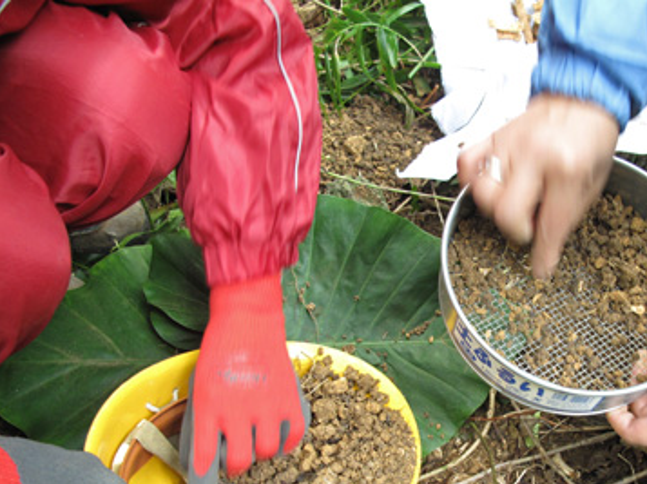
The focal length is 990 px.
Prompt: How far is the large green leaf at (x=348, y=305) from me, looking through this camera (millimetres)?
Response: Approximately 948 mm.

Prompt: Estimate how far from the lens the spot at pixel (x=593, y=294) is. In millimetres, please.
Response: The spot at pixel (x=593, y=294) sits about 842 mm away.

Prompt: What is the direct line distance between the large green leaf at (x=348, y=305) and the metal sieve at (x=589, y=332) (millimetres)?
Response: Just about 246 mm.

